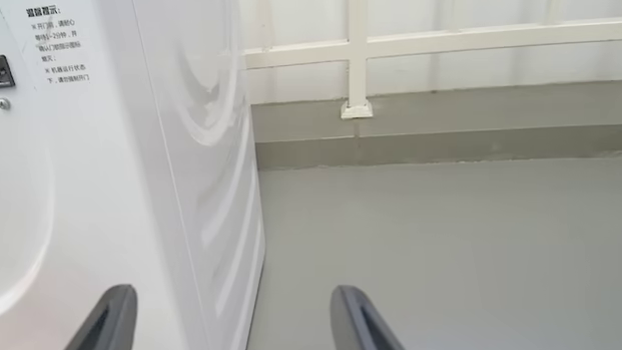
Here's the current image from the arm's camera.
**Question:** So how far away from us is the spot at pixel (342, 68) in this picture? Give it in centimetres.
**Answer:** That's 141.0cm.

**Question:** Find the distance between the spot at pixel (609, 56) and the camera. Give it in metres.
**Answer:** 1.429m.

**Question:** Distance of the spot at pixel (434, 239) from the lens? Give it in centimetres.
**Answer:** Close to 98.3cm.

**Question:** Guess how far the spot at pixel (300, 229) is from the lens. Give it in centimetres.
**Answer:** Close to 103.1cm.

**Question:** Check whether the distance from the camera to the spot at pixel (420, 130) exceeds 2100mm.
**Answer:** no

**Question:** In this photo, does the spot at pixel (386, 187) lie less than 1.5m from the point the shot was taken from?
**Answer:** yes

